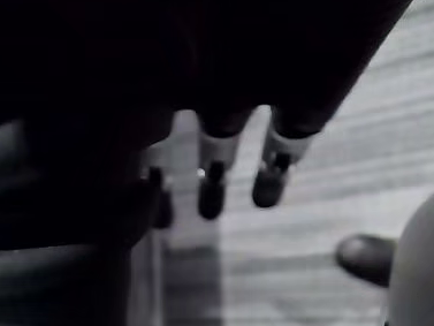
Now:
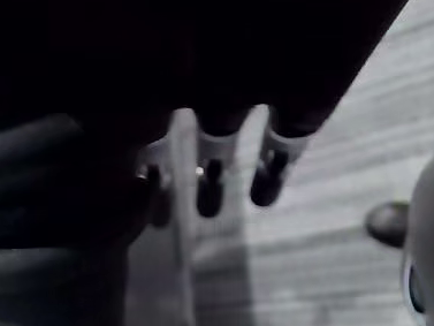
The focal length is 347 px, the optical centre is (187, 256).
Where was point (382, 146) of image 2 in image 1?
[356, 178]
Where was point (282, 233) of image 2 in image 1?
[255, 254]
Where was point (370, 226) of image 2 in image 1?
[339, 255]
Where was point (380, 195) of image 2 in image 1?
[351, 226]
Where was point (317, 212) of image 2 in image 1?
[290, 236]
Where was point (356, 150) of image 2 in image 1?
[331, 179]
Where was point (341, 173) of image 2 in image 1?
[315, 200]
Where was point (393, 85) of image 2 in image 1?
[370, 119]
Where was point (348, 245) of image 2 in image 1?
[317, 272]
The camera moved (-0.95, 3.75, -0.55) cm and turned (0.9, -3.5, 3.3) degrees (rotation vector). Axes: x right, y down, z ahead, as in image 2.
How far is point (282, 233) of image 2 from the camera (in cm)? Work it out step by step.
Same point in image 1: (255, 254)
Lens distortion: small
Corrected for the turn = (255, 254) rotated by (-0.9, 3.5, -3.3) degrees = (277, 255)
Disparity in y = 255 - 233 = 22 px
Pixels from centre = 255 - 256 = -1 px
Depth = (focal length · move down - pixels from centre · move ahead) / disparity = (347 · 3.75 - (-1) · (-0.55)) / 22 = (1301.25 - 0.55) / 22 = 1300.7 / 22 = 59.1 cm
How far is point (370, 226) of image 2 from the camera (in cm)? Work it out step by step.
Same point in image 1: (339, 255)
Lens distortion: small
Corrected for the turn = (339, 255) rotated by (-0.9, 3.5, -3.3) degrees = (365, 251)
Disparity in y = 251 - 226 = 25 px
Pixels from centre = 251 - 256 = -5 px
Depth = (focal length · move down - pixels from centre · move ahead) / disparity = (347 · 3.75 - (-5) · (-0.55)) / 25 = (1301.25 - 2.75) / 25 = 1298.5 / 25 = 51.9 cm
